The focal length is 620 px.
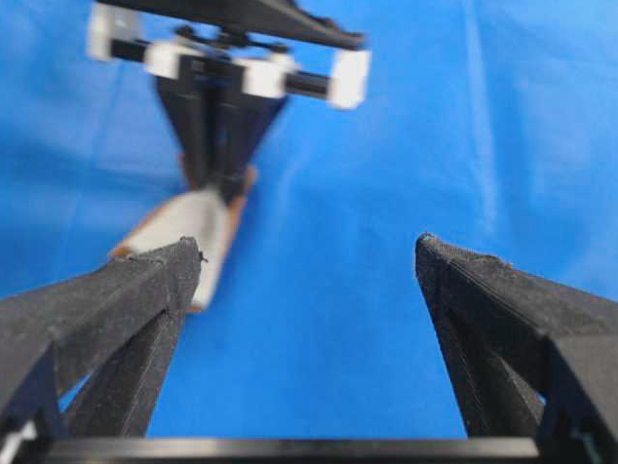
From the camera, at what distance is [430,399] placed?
0.32m

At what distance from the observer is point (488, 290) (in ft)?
0.38

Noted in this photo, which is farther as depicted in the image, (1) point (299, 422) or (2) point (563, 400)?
(1) point (299, 422)

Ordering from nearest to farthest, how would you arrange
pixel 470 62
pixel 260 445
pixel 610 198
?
pixel 260 445, pixel 610 198, pixel 470 62

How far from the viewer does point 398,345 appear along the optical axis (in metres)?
0.33

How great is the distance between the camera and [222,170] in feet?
1.02

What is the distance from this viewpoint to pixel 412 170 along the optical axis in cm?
39.5

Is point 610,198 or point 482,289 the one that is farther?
point 610,198

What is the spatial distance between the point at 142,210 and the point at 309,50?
0.571 feet

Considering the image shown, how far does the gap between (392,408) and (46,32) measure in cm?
38.9

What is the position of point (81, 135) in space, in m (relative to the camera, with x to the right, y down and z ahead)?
(-0.156, -0.066, 0.422)

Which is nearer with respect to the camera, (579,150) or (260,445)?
(260,445)

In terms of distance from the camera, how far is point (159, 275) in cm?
13.3

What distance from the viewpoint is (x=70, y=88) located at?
1.468 ft

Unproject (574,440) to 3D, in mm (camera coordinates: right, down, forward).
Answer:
(36, 29, 86)

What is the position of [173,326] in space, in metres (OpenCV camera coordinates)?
(-0.032, 0.022, 0.147)

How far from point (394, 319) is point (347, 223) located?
0.220 feet

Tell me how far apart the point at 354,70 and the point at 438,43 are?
0.21 m

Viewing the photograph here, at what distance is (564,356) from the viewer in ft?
0.29

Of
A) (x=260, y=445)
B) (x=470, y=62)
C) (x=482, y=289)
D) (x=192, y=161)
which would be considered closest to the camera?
(x=260, y=445)

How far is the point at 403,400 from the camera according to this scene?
1.039 ft

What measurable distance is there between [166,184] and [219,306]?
9.7 cm

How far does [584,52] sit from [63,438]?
1.485ft
